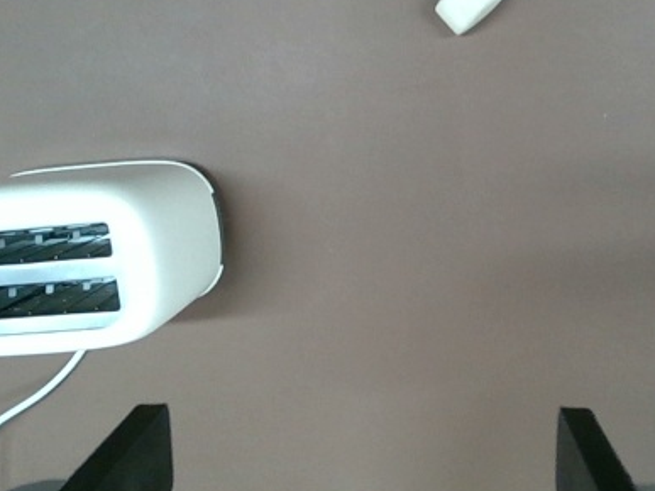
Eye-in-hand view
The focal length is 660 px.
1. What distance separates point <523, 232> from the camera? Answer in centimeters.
60.8 cm.
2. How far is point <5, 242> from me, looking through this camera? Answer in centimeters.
56.0 cm.
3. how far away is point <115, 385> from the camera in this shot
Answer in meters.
0.706 m.
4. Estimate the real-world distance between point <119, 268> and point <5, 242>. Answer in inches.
4.7 in.
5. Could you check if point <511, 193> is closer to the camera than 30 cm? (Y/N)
N.
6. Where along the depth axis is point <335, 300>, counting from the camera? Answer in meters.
0.651 m.
